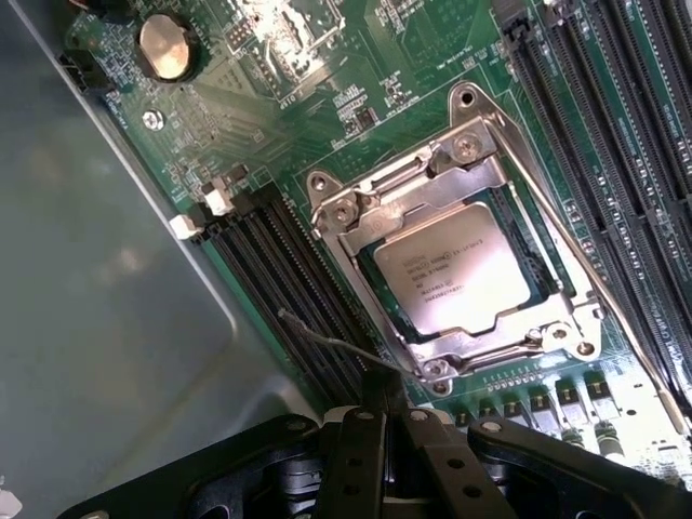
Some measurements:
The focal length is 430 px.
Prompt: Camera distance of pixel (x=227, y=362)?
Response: 17.2 cm.

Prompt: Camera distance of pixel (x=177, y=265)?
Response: 16.9 cm.

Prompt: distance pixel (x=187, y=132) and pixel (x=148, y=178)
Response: 2.7 cm.

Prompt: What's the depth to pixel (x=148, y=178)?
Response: 17.0 cm.

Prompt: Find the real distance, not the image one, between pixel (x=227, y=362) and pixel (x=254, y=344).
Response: 1.8 cm.

